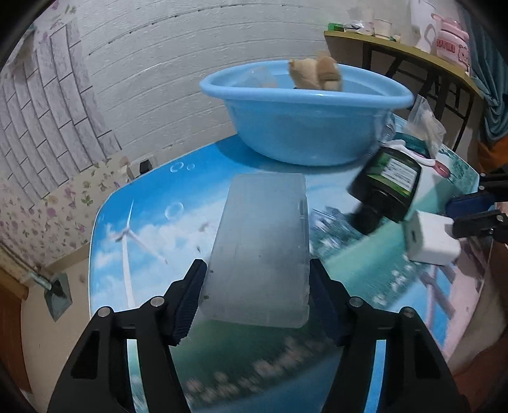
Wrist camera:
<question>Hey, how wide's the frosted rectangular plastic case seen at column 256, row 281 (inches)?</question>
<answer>2.3</answer>
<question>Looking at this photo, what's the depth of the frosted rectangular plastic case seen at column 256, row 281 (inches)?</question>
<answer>4.0</answer>
